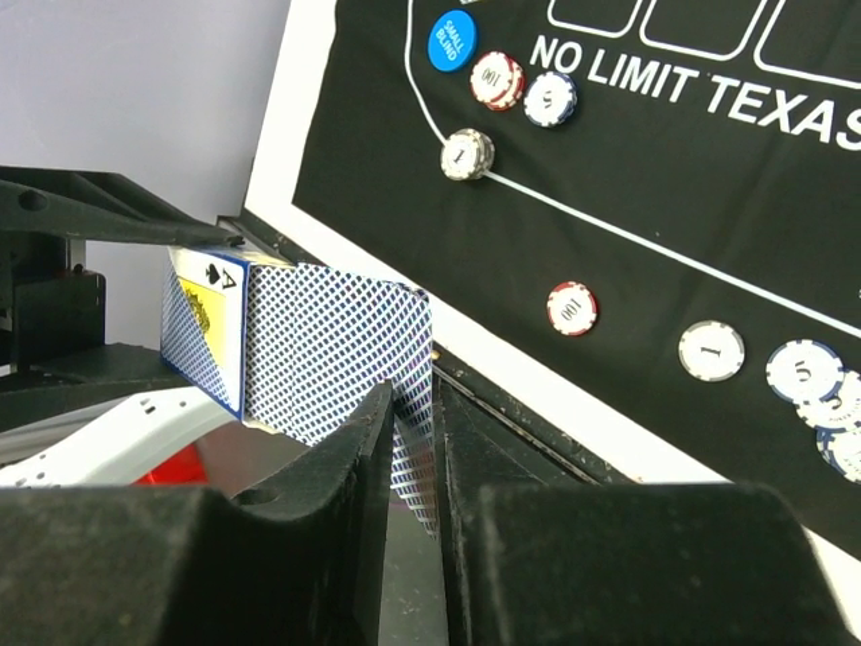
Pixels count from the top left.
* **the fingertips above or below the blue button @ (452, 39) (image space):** below
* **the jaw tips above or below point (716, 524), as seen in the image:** above
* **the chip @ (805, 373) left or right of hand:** right
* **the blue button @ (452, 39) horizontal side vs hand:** right
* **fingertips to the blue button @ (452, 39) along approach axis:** 16.1 in
